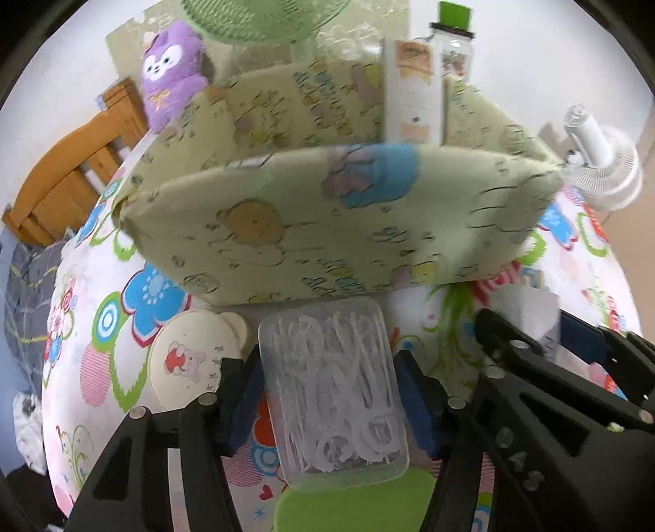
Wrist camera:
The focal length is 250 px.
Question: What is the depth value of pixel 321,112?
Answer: 16.8 cm

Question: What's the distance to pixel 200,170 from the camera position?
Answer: 12.8 cm

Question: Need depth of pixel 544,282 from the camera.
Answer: 14.2 cm

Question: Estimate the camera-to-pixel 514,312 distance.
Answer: 10.4 cm

